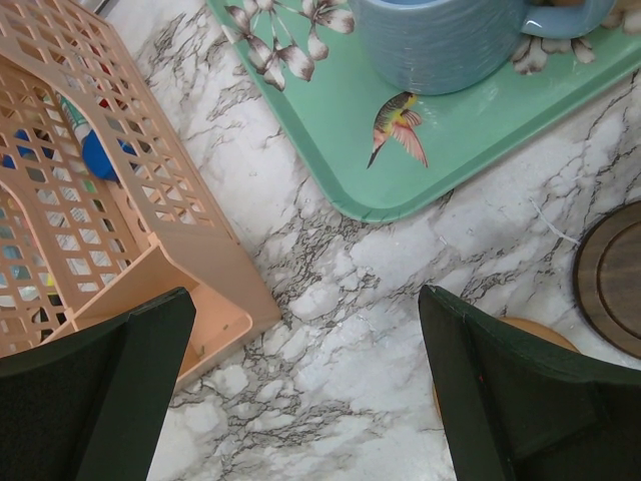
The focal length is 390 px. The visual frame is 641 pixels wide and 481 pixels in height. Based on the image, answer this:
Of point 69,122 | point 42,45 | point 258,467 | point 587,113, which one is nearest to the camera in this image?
point 587,113

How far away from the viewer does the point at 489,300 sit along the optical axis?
0.240 m

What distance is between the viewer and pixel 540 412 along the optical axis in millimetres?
69

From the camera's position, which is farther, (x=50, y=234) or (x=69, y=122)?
(x=69, y=122)

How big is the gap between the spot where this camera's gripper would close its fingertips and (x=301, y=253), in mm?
137

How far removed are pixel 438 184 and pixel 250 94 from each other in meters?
0.163

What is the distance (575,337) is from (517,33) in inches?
6.91

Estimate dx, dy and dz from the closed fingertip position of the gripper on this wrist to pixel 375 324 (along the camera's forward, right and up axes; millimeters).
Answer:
(115, 41, -34)

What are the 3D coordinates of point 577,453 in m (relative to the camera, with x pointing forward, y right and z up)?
(0.062, 0.040, -0.033)

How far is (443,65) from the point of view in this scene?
0.216 m

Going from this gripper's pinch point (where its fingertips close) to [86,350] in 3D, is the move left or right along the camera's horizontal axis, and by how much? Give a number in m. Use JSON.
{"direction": "left", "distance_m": 0.044}

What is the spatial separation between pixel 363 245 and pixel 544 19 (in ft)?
0.538

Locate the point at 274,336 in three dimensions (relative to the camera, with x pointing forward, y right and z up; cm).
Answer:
(29.0, -3.6, -6.7)

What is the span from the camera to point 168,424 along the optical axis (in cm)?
32.0

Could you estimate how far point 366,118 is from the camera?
0.883ft

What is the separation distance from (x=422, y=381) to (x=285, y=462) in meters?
0.118

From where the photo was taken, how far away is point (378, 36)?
207 millimetres

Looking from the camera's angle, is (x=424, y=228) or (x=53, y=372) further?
(x=424, y=228)

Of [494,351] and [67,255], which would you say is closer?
[494,351]

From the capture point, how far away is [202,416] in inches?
12.16

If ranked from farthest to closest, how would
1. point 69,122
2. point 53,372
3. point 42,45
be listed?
1. point 69,122
2. point 42,45
3. point 53,372

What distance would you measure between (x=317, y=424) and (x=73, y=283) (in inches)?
7.53

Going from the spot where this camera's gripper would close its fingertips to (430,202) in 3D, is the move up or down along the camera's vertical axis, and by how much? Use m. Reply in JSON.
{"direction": "up", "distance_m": 0.046}

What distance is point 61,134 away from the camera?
1.127 feet

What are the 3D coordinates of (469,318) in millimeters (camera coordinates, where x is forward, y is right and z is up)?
(107, 40, -20)

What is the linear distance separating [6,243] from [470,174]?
0.368m

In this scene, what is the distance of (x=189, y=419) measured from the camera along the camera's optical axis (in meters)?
0.313
